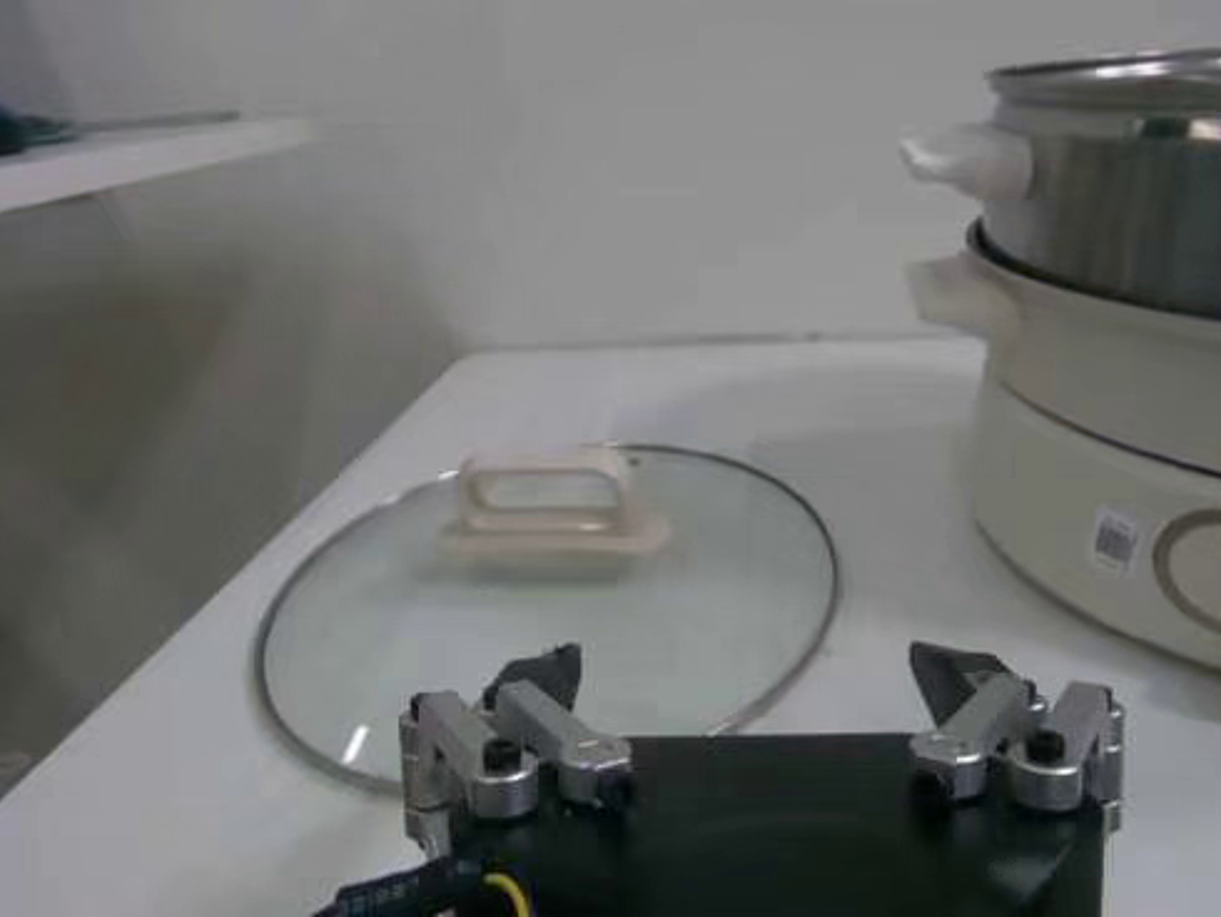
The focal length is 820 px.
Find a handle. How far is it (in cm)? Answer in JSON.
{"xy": [973, 158], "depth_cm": 33.1}
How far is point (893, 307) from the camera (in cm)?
71.1
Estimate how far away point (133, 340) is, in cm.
77.9
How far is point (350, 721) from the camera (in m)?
0.339
